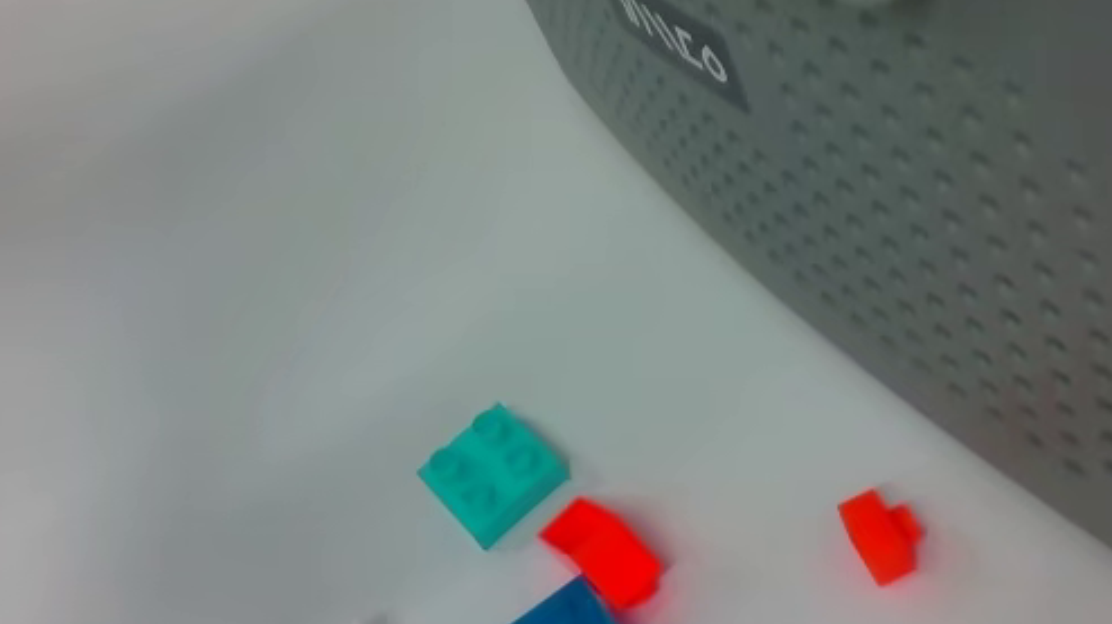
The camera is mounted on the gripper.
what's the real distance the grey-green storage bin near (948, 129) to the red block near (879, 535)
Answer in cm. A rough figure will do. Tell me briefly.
Around 12 centimetres, point to point.
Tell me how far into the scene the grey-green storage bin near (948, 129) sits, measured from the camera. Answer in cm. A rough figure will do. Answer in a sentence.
It's roughly 22 centimetres from the lens.
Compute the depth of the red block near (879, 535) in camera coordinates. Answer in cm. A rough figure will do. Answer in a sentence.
I'd say 31 centimetres.
